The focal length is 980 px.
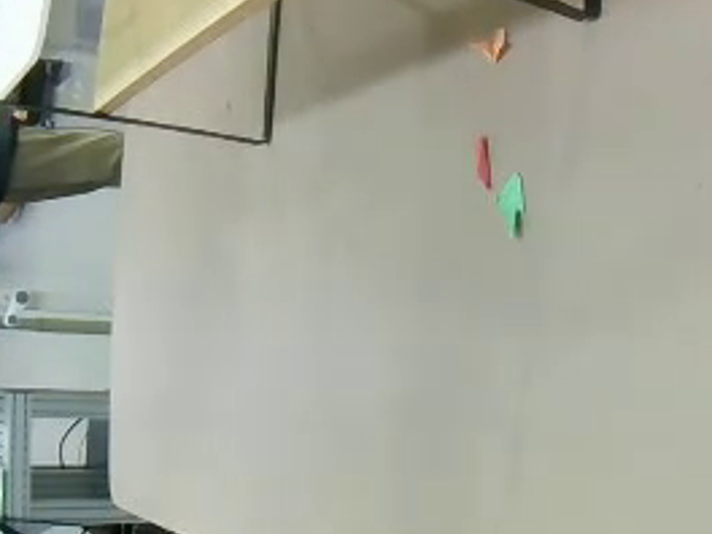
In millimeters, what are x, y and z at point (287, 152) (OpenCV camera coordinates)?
(-60, -100, 849)

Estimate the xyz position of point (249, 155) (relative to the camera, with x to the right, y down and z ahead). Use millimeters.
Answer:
(-101, -106, 920)

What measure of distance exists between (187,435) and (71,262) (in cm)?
245.4

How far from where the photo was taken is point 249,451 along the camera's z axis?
845 millimetres

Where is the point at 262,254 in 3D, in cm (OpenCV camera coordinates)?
(-8.3, -1.2, 86.8)

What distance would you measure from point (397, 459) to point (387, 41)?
1.008 feet

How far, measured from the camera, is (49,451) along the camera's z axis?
292.8cm

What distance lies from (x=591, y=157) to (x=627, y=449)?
160mm

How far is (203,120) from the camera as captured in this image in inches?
40.31

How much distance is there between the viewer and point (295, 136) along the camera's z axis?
84.4 cm

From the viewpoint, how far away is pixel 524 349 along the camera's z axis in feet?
1.815

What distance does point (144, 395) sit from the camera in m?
1.087

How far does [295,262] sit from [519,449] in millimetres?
323

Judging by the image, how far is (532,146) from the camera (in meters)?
0.566

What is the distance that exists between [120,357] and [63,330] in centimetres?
222.7

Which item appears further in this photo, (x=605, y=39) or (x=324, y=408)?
(x=324, y=408)

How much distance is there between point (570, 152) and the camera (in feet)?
1.766

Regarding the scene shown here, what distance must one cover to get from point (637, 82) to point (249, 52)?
53.0 centimetres

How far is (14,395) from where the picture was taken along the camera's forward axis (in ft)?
9.327
